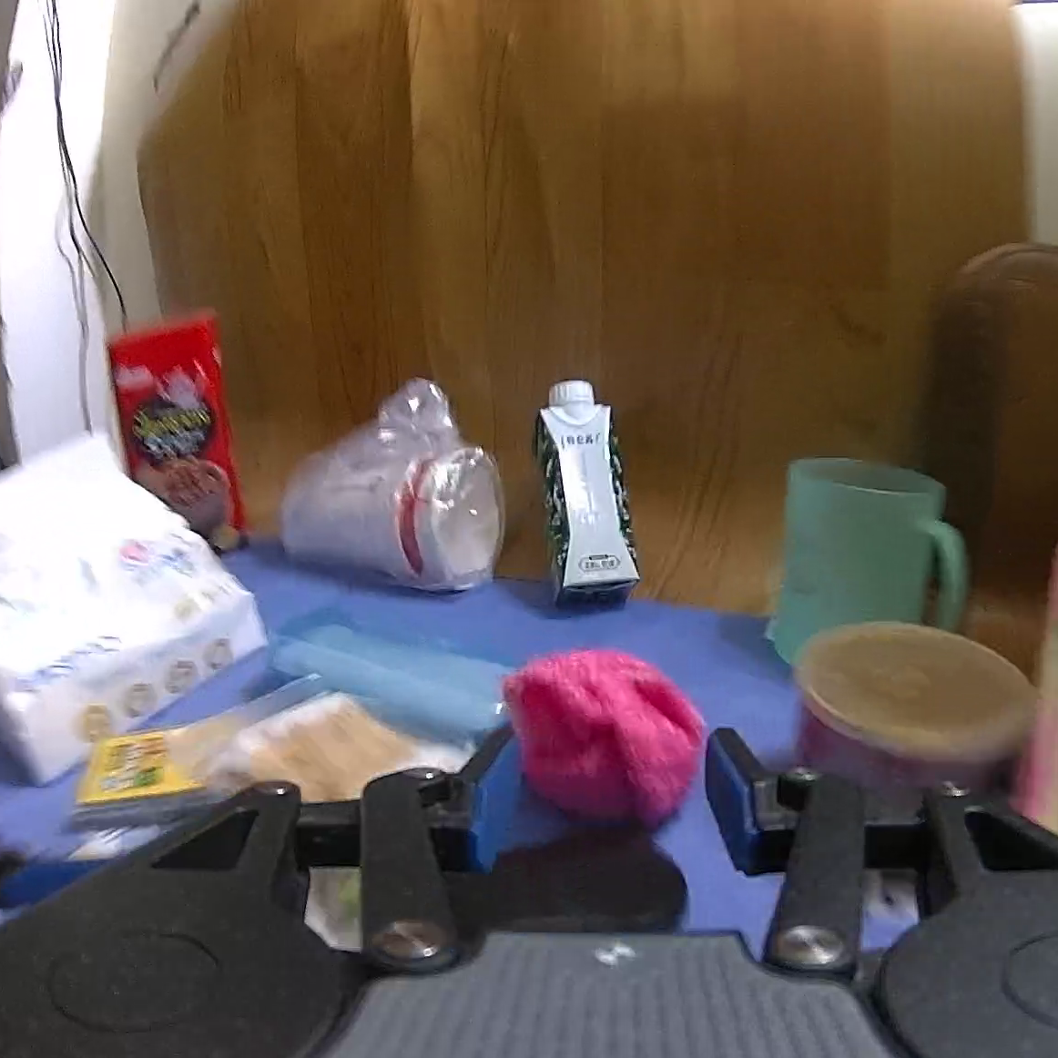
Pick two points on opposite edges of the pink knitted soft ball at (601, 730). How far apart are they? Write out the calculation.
Real size ≈ 5.5 cm
Endpoints: (594, 818), (609, 651)
Size in pixels = √((609 − 594)² + (818 − 651)²) = 168 px
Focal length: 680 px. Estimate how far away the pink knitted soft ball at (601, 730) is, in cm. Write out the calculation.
Distance = focal length × real size / size in pixels = 680 × 5.5 / 168 = 22.3 cm
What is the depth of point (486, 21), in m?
0.34
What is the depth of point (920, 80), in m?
0.28
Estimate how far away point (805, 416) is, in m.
0.39
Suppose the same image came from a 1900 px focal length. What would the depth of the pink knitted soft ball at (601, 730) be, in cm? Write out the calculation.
Distance = focal length × real size / size in pixels = 1900 × 5.5 / 168 = 62.2 cm
